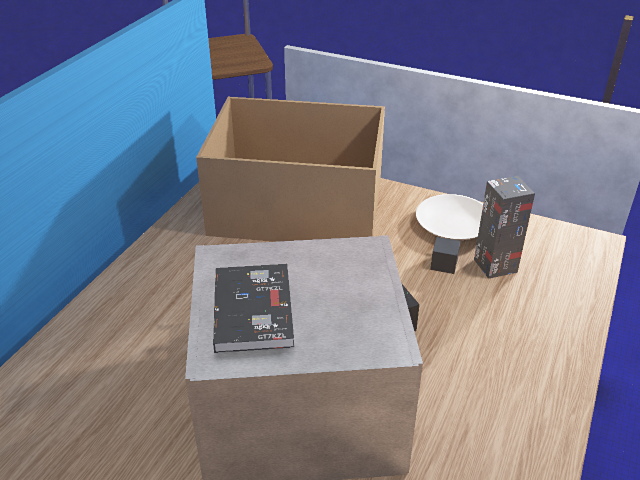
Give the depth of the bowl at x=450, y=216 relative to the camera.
178 cm
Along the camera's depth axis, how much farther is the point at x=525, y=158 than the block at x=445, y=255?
49 cm
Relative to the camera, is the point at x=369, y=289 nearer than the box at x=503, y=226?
yes
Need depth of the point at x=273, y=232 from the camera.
169 cm
